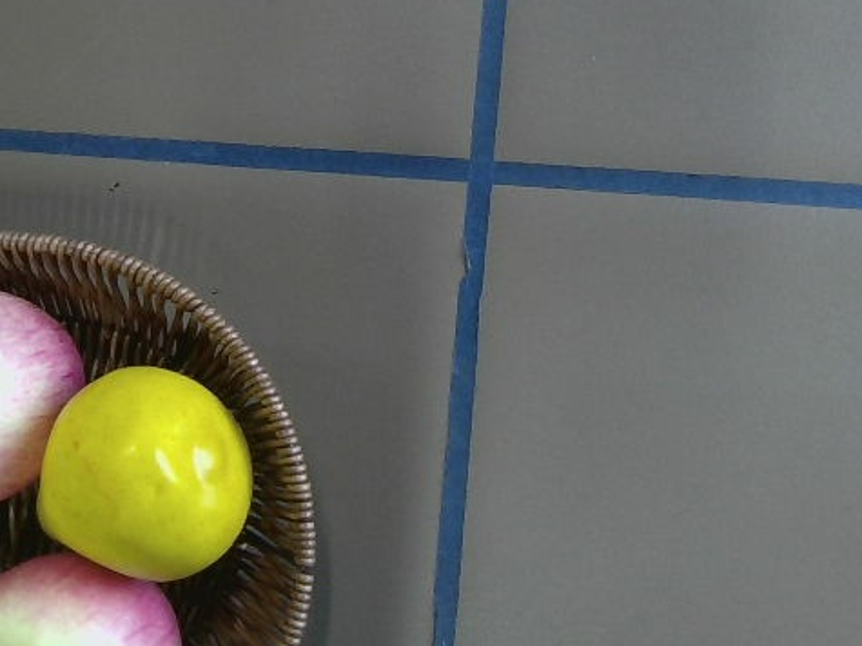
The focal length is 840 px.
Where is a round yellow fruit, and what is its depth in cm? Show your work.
Position in the image: (140, 467)
Endpoints: (51, 434), (249, 513)
Apparent size = sqrt((249 - 51)**2 + (513 - 434)**2) = 213 px
True size ~ 7.3 cm
Depth = focal length * true size / apparent size = 840 * 7.3 / 213 = 28.8 cm
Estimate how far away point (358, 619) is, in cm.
34.3
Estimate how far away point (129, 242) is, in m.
0.361
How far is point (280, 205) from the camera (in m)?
0.356
